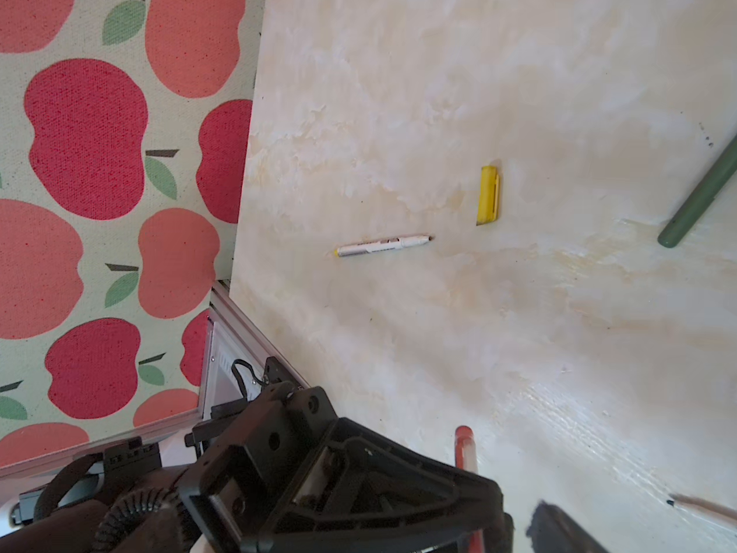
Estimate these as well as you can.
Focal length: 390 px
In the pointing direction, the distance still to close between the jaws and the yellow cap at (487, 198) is 244 millimetres.
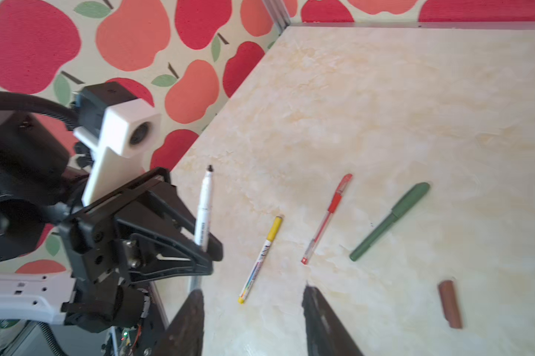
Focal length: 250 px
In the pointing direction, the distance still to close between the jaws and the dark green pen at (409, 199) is 217 millimetres.
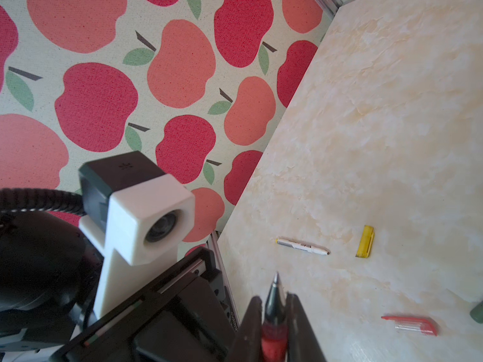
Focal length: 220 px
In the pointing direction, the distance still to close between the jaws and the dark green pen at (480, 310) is 59 millimetres.
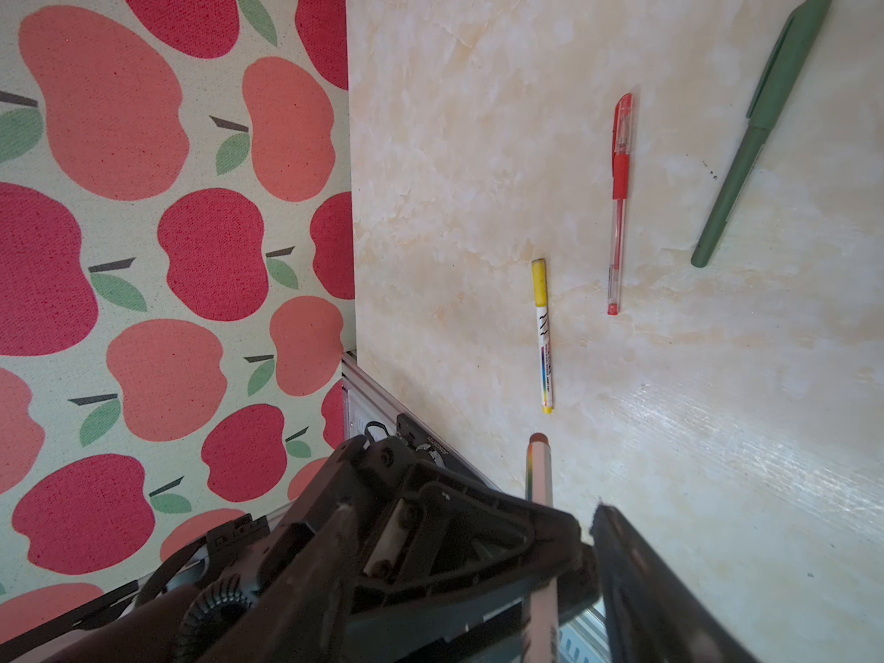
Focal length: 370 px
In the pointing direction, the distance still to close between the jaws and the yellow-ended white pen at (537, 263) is 266 millimetres.
